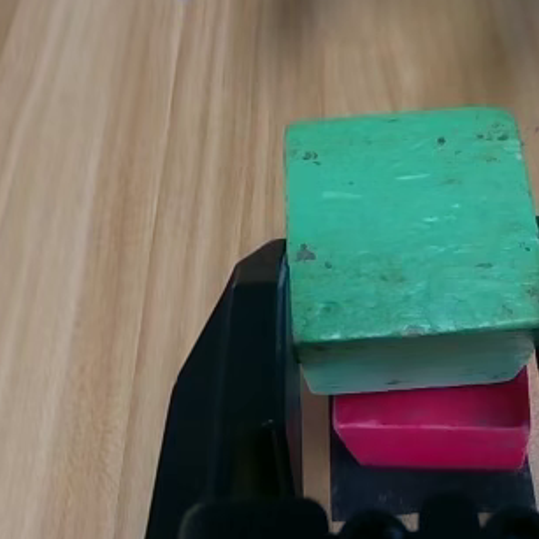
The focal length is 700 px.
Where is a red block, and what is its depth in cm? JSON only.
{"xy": [455, 425], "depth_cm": 13.8}
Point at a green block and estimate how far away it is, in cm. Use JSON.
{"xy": [413, 239], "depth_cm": 10.9}
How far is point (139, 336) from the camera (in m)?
0.206
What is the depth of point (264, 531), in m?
0.060
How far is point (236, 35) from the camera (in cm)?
26.4
